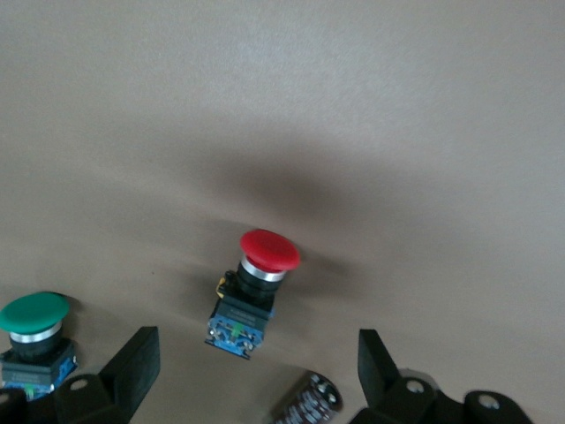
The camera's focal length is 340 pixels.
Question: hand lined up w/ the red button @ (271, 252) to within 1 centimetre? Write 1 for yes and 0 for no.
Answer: 0

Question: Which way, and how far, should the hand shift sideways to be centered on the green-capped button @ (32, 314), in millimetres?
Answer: Left by 158 millimetres

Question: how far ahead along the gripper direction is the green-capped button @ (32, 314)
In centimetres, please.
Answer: 6.4 centimetres

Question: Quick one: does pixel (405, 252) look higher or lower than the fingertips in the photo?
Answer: Higher

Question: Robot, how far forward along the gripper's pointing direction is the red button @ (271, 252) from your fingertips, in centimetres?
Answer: 4.9 centimetres

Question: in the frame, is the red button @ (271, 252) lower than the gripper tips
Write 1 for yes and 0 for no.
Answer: 0

